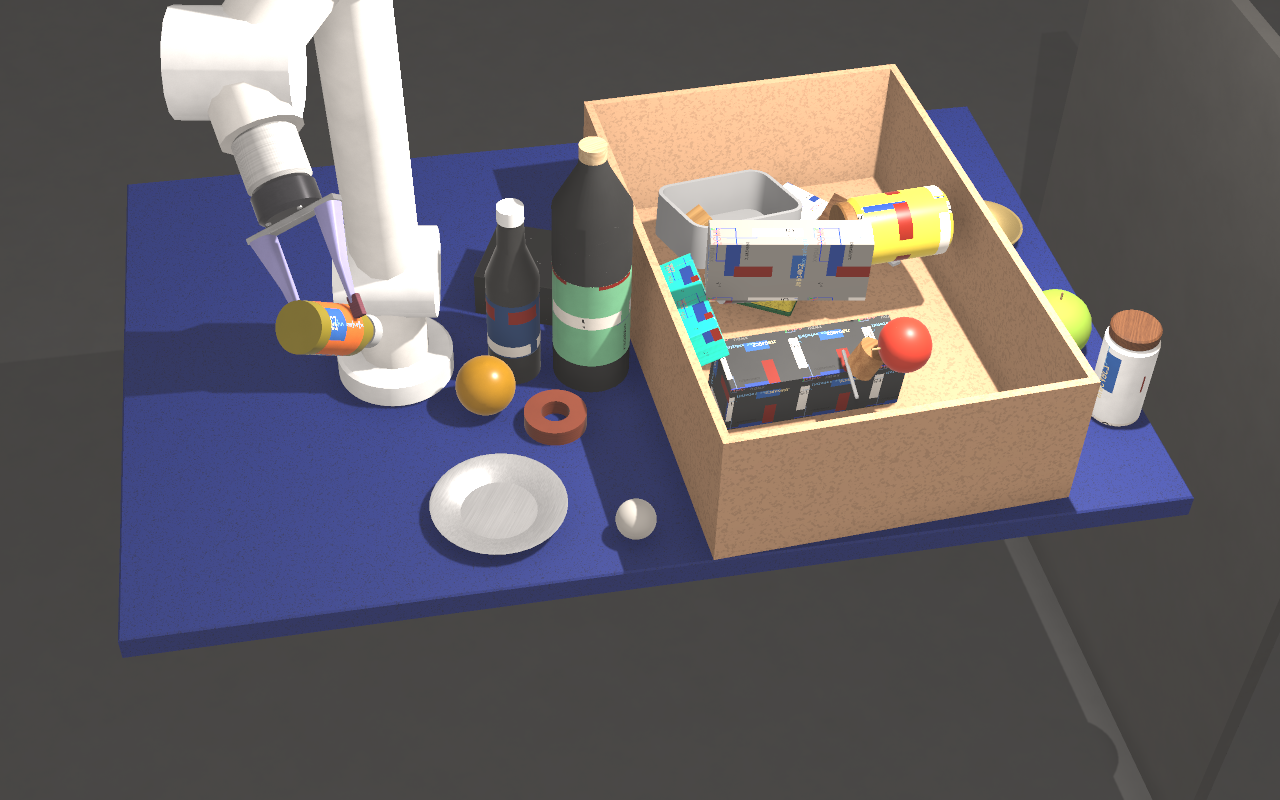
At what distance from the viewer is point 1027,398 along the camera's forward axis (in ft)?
5.829

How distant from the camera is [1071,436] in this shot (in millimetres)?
1836

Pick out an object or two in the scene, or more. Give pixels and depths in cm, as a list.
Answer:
- bottle (325, 329): 145.8 cm
- ball (485, 385): 192.6 cm

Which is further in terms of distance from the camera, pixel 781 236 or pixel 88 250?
pixel 88 250

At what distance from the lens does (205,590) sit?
1779 millimetres

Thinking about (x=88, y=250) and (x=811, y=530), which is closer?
(x=811, y=530)

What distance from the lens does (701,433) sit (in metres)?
1.793

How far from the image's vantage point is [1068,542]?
266.3 centimetres

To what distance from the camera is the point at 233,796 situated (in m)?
2.436

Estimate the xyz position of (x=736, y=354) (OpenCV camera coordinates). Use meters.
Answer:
(0.106, -0.050, 1.934)

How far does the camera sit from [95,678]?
8.451 feet

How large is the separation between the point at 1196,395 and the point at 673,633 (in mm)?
872

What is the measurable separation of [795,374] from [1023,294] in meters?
0.263

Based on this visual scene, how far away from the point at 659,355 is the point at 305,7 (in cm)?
59.3

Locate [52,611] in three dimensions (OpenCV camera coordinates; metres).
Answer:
(-0.889, 0.320, 2.664)

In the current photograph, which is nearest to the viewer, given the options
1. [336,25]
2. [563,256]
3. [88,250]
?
[336,25]

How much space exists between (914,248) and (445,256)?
577mm

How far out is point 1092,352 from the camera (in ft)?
6.814
